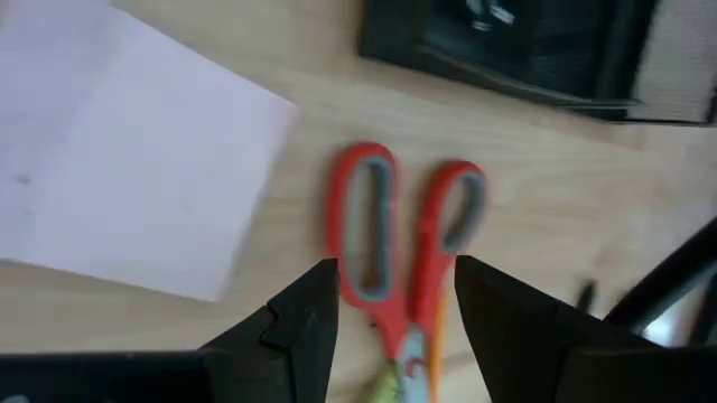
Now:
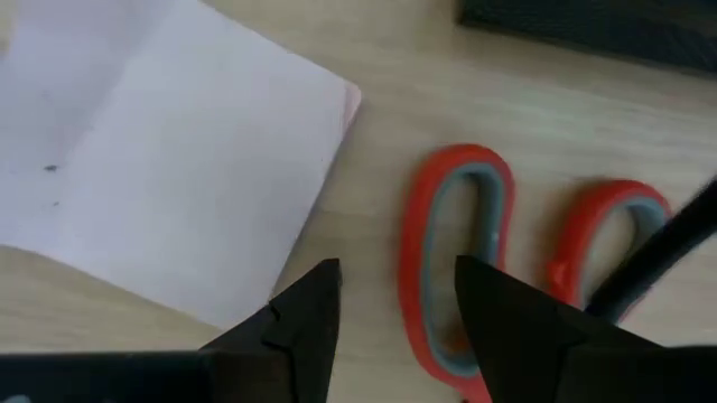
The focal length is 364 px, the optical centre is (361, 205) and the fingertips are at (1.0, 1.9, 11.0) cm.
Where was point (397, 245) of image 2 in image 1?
[322, 218]
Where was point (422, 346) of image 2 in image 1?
[344, 285]
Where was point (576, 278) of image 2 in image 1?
[436, 226]
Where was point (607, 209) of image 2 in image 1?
[453, 181]
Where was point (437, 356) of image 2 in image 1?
[356, 290]
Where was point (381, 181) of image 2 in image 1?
[307, 172]
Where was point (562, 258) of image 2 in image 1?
[429, 216]
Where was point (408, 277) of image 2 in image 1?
[333, 241]
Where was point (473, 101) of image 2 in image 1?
[369, 110]
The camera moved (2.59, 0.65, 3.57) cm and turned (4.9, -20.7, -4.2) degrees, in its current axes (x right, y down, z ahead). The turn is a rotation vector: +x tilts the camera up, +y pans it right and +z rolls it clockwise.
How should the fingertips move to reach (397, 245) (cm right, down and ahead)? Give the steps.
In image 1: (322, 218)
Lens distortion: small
Without the rotation = (322, 218) rotated by (-4.9, 20.7, 4.2) degrees = (454, 252)
Parallax in x = 454 - 397 = 57 px
Pixels from centre = 454 - 361 = 93 px
Depth = (focal length * move right - pixels from centre * move ahead) / parallax = (364 * 2.59 - 93 * 3.57) / 57 = (942.76 - 332.01) / 57 = 610.75 / 57 = 10.7 cm
Right of the camera = (x - centre x) * depth / focal length = (397 - 361) * 10.7 / 364 = 1.1 cm
Down from the camera = (y - centre y) * depth / focal length = (245 - 205) * 10.7 / 364 = 1.2 cm
Offset = (right, down, depth) - fingertips = (1.1, 1.2, 10.7) - (1.0, 1.9, 11.0) = (0.1, -0.7, -0.3) cm
Between the fingers? yes
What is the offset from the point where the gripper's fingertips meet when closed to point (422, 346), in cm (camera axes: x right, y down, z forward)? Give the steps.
In image 1: (344, 285)
Lens distortion: small
Without the rotation = (344, 285) rotated by (-4.9, 20.7, 4.2) degrees = (473, 327)
Parallax in x = 473 - 422 = 51 px
Pixels from centre = 473 - 361 = 112 px
Depth = (focal length * move right - pixels from centre * move ahead) / parallax = (364 * 2.59 - 112 * 3.57) / 51 = (942.76 - 399.84) / 51 = 542.92 / 51 = 10.6 cm
Right of the camera = (x - centre x) * depth / focal length = (422 - 361) * 10.6 / 364 = 1.8 cm
Down from the camera = (y - centre y) * depth / focal length = (346 - 205) * 10.6 / 364 = 4.1 cm
Offset = (right, down, depth) - fingertips = (1.8, 4.1, 10.6) - (1.0, 1.9, 11.0) = (0.8, 2.2, -0.4) cm
Between the fingers? no
